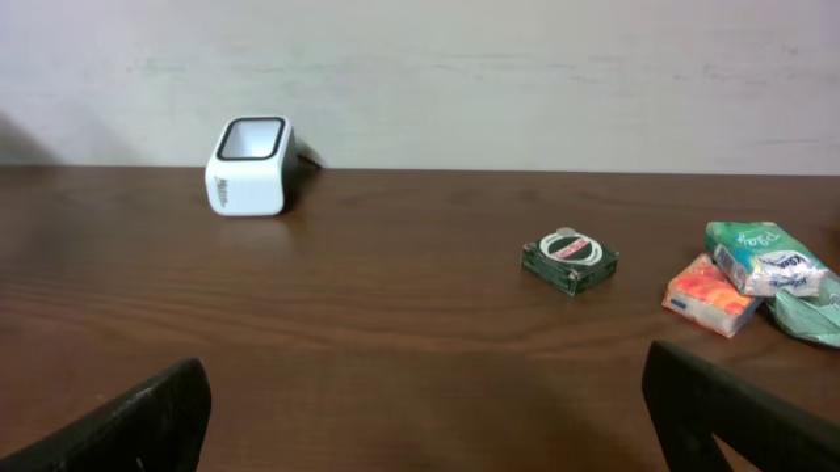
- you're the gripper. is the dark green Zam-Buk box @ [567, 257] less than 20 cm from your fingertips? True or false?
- false
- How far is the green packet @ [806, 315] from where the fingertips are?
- ~36.6 cm
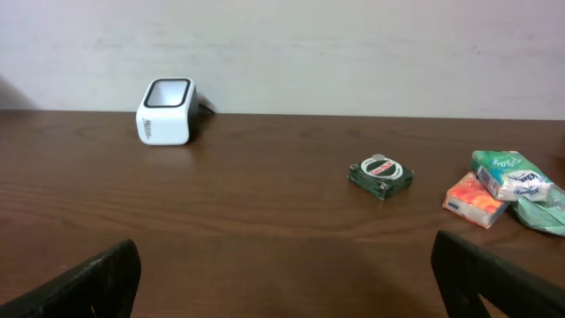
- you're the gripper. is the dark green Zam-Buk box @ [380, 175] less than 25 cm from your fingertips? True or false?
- false
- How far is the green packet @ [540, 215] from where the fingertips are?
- ~36.6 cm
